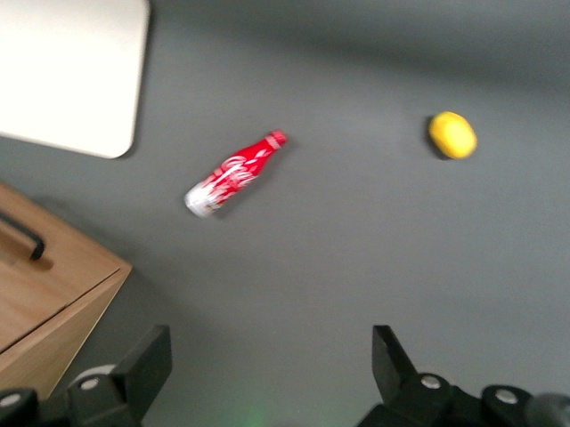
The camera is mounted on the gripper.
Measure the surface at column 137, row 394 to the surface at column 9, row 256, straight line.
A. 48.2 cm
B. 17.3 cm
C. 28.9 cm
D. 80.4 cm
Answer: A. 48.2 cm
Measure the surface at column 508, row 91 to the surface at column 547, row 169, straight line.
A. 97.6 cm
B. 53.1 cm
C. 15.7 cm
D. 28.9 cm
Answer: C. 15.7 cm
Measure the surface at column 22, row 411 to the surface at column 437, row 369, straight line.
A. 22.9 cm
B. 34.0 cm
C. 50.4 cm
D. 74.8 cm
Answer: D. 74.8 cm
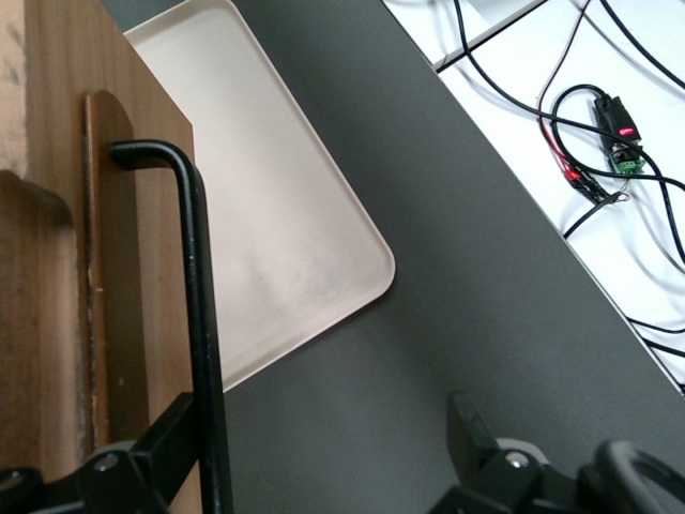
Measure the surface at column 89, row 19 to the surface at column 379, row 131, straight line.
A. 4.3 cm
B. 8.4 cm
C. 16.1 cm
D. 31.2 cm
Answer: D. 31.2 cm
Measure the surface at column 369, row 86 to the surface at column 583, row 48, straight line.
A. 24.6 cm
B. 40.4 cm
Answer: A. 24.6 cm
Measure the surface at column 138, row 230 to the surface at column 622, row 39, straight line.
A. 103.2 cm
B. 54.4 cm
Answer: B. 54.4 cm
